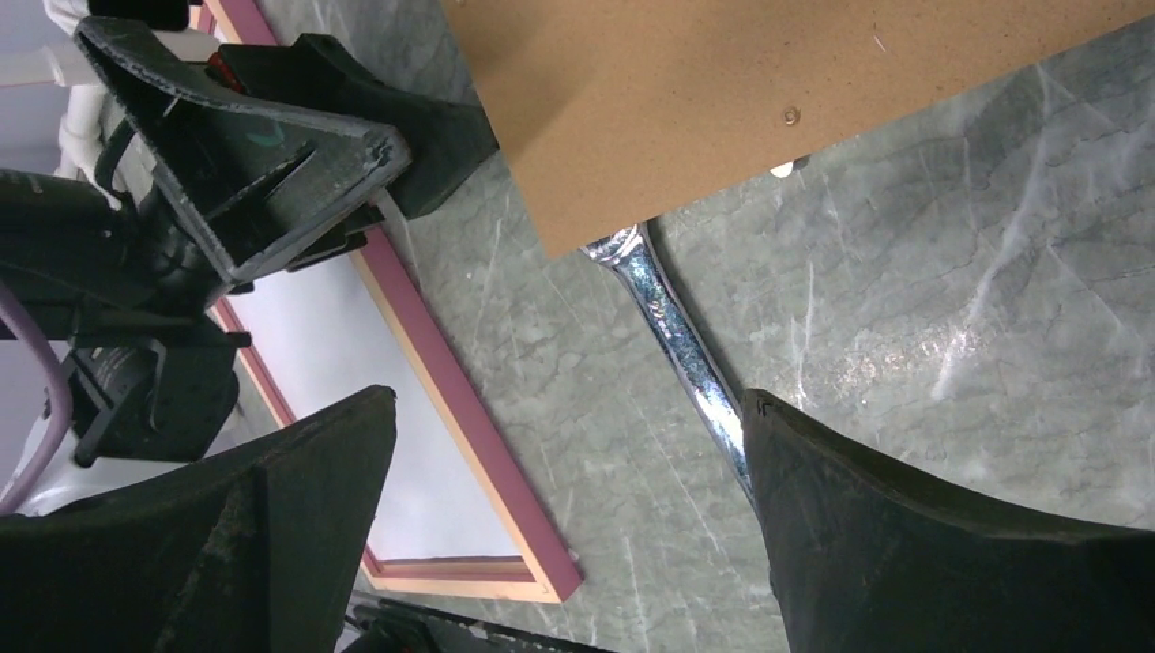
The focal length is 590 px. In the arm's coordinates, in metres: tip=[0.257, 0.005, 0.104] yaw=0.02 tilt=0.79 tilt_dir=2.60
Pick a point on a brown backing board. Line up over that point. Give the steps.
Brown backing board: at (639, 91)
Where the gripper would land: (744, 281)
Offset right in the picture ≈ -0.040 m
Offset up in the picture ≈ 0.063 m
Picture right, in the arm's axes = (cos(yaw), sin(yaw)) = (cos(0.02), sin(0.02)) = (1.000, 0.020)
Picture up, in the arm's axes = (-sin(yaw), cos(yaw)) = (-0.020, 1.000)
Move = offset right · picture right + offset up · picture up = -0.040 · (1.000, 0.020) + 0.063 · (-0.020, 1.000) = (-0.041, 0.062) m
Target = tip + move = (0.257, 0.005) + (-0.041, 0.062) = (0.216, 0.067) m
Length of the move = √((-0.041)² + 0.062²) = 0.074 m
Lined up before the move (within 0.02 m)? 0.074 ≥ 0.02, so no
